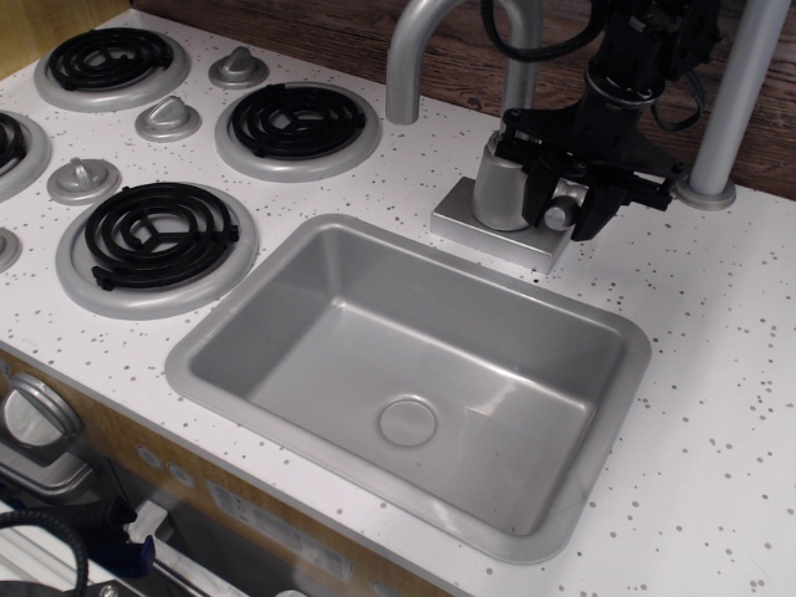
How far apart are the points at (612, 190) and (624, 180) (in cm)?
0.9
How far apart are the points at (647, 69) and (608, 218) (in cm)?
10.1
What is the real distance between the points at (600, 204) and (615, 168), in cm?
2.2
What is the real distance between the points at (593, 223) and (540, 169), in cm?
4.8
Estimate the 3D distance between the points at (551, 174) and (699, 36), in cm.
10.5
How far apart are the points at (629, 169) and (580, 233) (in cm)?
5.1
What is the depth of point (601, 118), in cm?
38.3
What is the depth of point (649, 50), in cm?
34.2
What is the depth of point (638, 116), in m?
0.38
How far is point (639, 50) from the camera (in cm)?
34.6
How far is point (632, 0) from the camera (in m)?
0.35
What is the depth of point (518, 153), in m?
0.43
